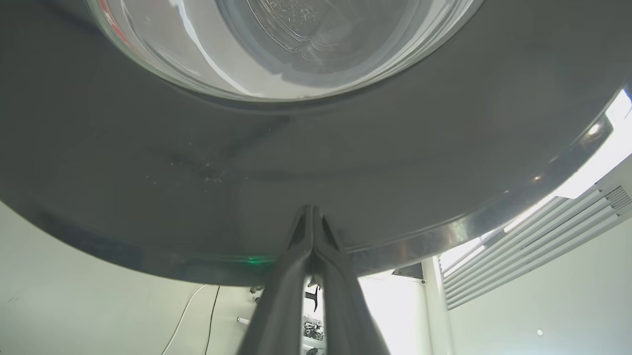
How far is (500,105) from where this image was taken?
13.5cm
